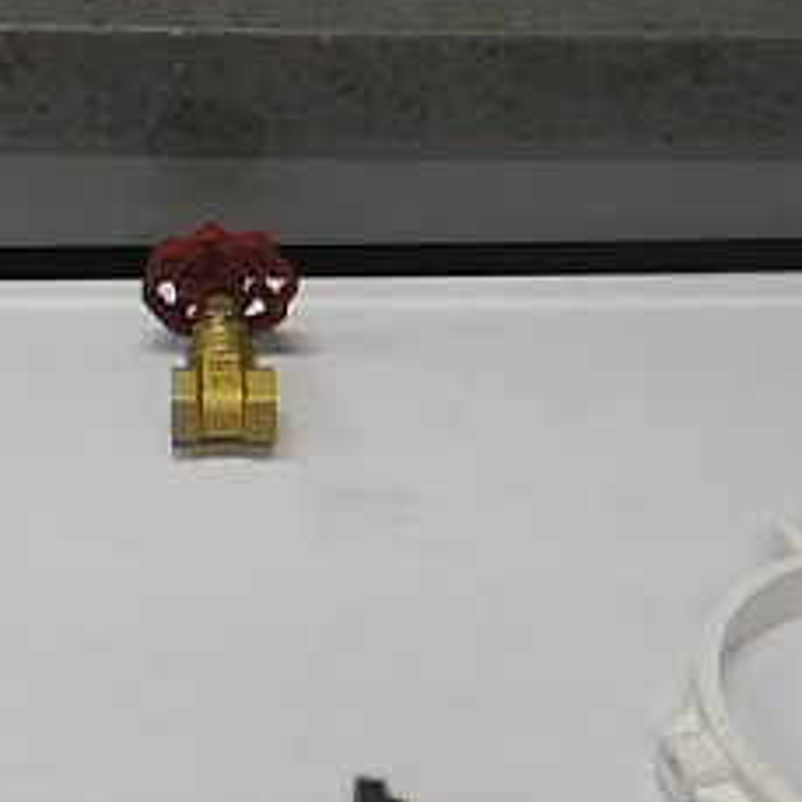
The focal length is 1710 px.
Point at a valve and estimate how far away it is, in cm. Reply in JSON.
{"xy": [222, 288], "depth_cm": 57.0}
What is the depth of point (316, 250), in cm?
63.3
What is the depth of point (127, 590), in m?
0.498
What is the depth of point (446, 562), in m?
0.514
